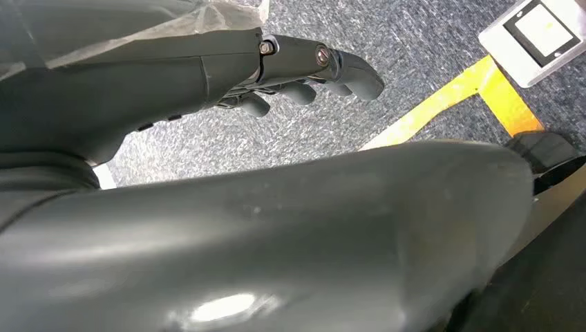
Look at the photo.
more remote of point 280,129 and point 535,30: point 280,129
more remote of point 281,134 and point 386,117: point 281,134
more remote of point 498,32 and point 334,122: point 334,122
